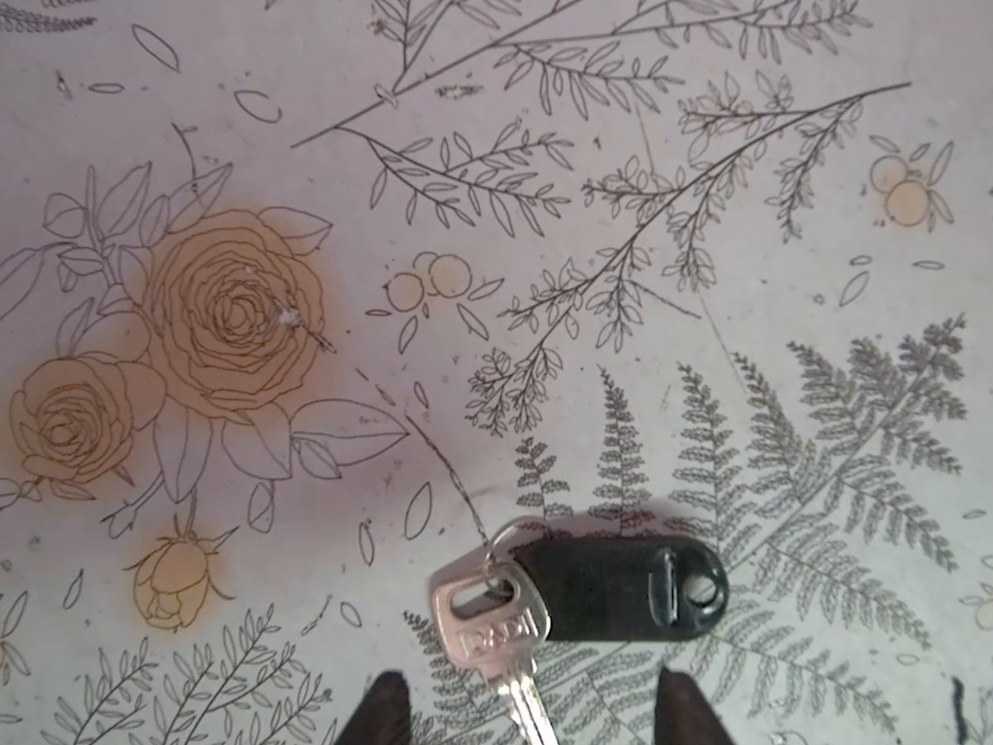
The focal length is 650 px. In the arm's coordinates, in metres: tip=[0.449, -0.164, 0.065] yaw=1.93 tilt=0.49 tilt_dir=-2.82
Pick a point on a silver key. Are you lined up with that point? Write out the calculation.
Silver key: at (491, 643)
Where the gripper would land: (527, 589)
Error right in the picture: about -0.008 m
Error up in the picture: about -0.012 m
Picture right, in the arm's axes = (cos(yaw), sin(yaw)) = (cos(1.93), sin(1.93)) = (-0.352, 0.936)
Picture up, in the arm's axes = (-sin(yaw), cos(yaw)) = (-0.936, -0.352)
Move = error right * picture right + error up * picture up = -0.008 * (-0.352, 0.936) + (-0.012) * (-0.936, -0.352) = (0.014, -0.003) m
Target = tip + move = (0.449, -0.164) + (0.014, -0.003) = (0.463, -0.167) m
Distance to move = sqrt(0.014^2 + (-0.003)^2) = 0.014 m
Lined up (within 0.02 m)? 0.014 < 0.02, so yes
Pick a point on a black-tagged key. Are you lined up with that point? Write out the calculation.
Black-tagged key: at (620, 586)
Where the gripper would land: (527, 589)
Error right in the picture: about 0.021 m
Error up in the picture: about 0.001 m
Picture right, in the arm's axes = (cos(yaw), sin(yaw)) = (cos(1.93), sin(1.93)) = (-0.352, 0.936)
Picture up, in the arm's axes = (-sin(yaw), cos(yaw)) = (-0.936, -0.352)
Move = error right * picture right + error up * picture up = 0.021 * (-0.352, 0.936) + 0.001 * (-0.936, -0.352) = (-0.008, 0.019) m
Target = tip + move = (0.449, -0.164) + (-0.008, 0.019) = (0.441, -0.145) m
Distance to move = sqrt((-0.008)^2 + 0.019^2) = 0.021 m
Lined up (within 0.02 m)? 0.021 >= 0.02, so no
